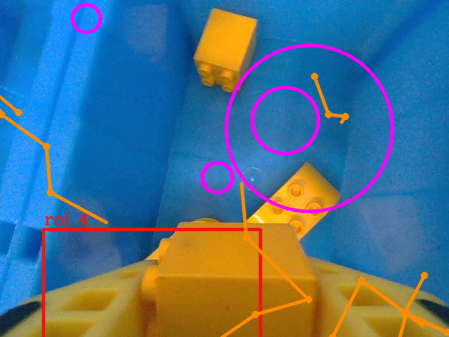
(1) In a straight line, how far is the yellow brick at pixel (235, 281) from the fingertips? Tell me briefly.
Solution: The yellow brick at pixel (235, 281) lies roughly 1.2 inches from the fingertips.
